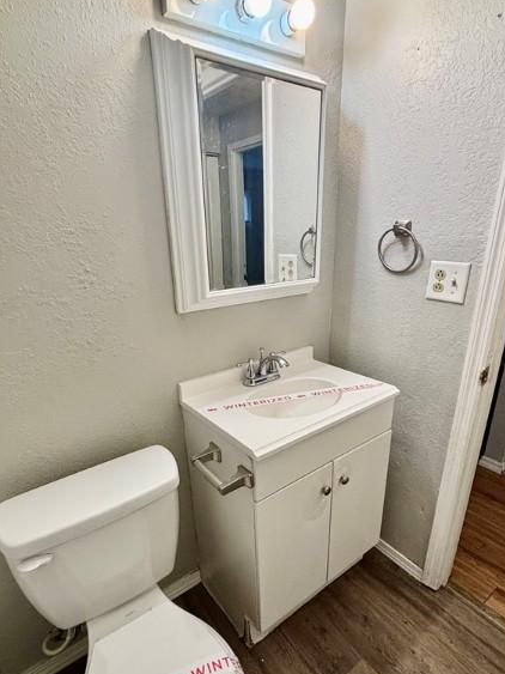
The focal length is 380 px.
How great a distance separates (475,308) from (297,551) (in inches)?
35.4

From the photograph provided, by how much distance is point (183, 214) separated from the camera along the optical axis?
109 centimetres

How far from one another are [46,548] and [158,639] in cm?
36

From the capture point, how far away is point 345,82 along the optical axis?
137cm

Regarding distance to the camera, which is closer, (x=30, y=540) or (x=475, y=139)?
(x=30, y=540)

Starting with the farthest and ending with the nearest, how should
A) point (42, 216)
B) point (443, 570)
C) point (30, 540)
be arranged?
1. point (443, 570)
2. point (42, 216)
3. point (30, 540)

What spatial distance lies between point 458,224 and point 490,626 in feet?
4.44

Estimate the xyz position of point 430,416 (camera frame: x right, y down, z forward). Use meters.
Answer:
(0.61, 0.28, 1.29)

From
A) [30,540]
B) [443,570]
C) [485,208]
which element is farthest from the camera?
[443,570]

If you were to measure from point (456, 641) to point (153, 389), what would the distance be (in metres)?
1.31

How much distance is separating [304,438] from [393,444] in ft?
1.94

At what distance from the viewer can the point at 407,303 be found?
130 cm

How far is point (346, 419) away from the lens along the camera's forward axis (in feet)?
3.62

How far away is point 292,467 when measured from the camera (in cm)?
101

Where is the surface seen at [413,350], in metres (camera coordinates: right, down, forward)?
(0.55, 0.06, 1.31)

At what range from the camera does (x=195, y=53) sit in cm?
102

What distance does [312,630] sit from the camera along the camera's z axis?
121cm

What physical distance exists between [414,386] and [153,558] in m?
1.01

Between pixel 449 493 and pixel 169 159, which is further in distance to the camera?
pixel 449 493

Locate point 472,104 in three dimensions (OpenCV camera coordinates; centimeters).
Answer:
(58, -60, 108)

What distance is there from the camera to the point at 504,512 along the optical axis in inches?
69.4

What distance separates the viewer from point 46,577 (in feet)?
2.65
